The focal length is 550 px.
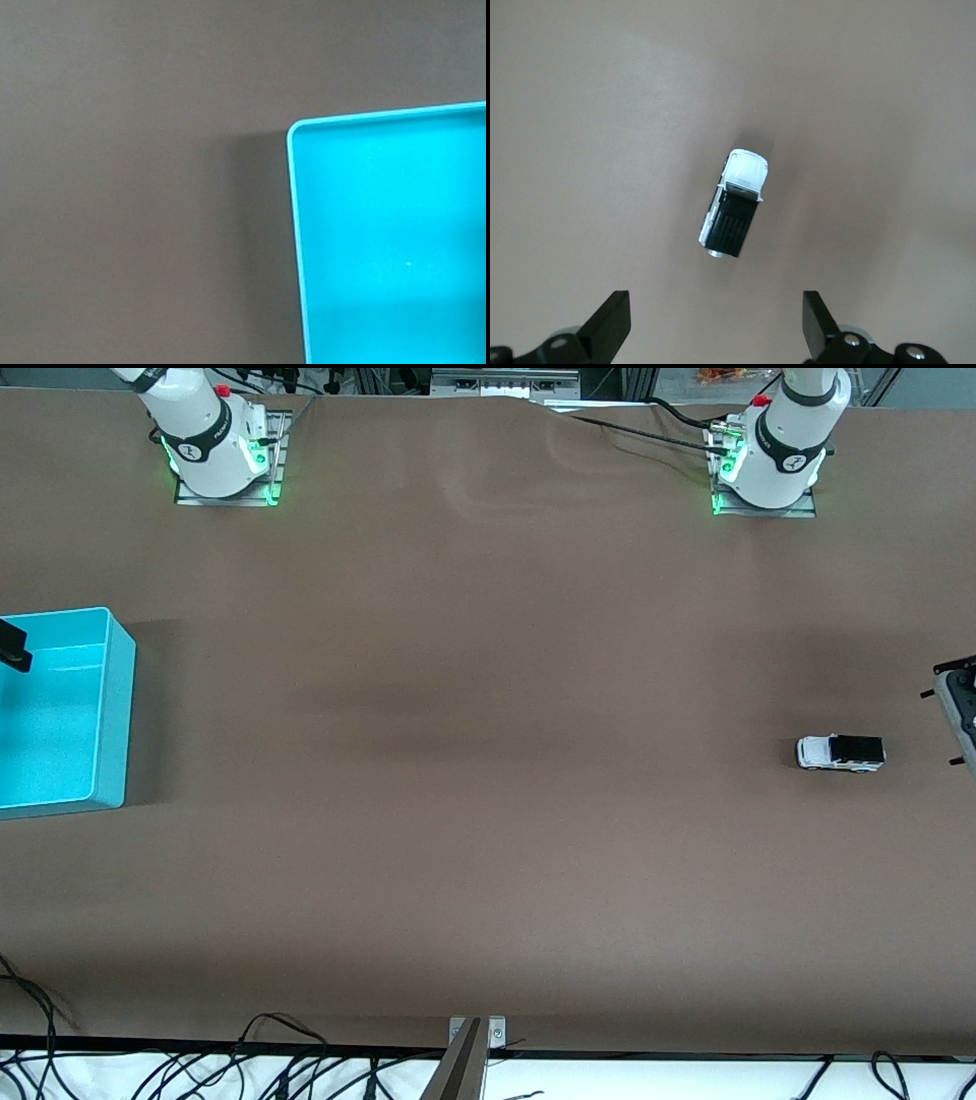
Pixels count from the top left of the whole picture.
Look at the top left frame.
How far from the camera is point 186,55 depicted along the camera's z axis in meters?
0.522

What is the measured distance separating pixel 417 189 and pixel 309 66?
0.521ft

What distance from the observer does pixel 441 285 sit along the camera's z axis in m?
0.547

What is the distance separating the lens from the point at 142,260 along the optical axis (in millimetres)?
540

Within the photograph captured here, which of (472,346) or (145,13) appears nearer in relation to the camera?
(145,13)

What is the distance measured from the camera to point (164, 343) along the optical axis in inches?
21.58

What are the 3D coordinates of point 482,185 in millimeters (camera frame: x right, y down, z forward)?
(234, 3, 538)

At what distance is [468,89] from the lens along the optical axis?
52.9cm

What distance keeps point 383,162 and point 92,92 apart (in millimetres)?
286

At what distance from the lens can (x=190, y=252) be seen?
54.0cm

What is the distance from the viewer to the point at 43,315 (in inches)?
21.41

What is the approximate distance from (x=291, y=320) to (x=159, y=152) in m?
0.213

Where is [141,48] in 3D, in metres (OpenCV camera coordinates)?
(-0.096, -0.125, 0.520)

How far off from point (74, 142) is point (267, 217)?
0.656 ft

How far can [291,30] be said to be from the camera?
0.521m
